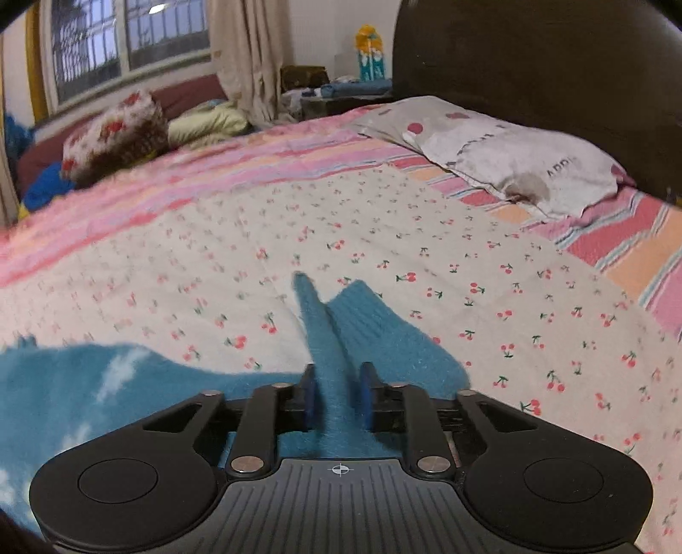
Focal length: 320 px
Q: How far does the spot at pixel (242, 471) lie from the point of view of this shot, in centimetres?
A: 5.4 centimetres or so.
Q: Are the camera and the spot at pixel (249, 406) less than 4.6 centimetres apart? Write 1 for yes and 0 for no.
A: 0
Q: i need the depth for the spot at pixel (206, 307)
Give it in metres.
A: That's 0.253 metres.
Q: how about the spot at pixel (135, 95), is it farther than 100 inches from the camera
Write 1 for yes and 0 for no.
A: 0
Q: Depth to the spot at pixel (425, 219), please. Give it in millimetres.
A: Its depth is about 352 millimetres.
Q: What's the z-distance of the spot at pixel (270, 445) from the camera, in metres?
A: 0.063 metres from the camera.
